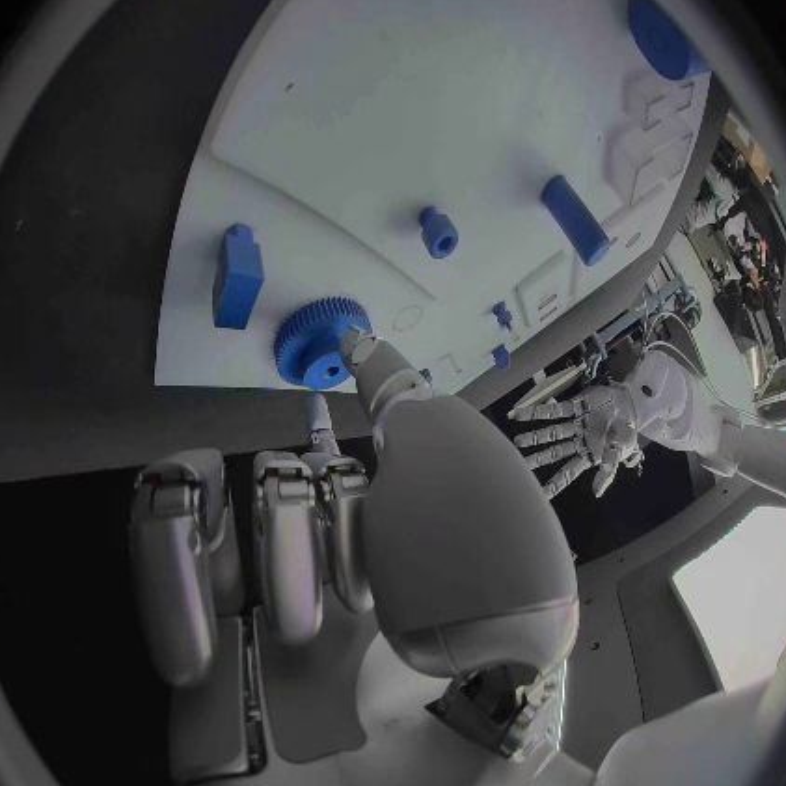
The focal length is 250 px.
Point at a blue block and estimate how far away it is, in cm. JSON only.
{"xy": [237, 278], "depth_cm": 6.3}
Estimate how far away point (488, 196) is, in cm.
8.5
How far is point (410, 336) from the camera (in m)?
0.19
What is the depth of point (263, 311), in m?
0.11
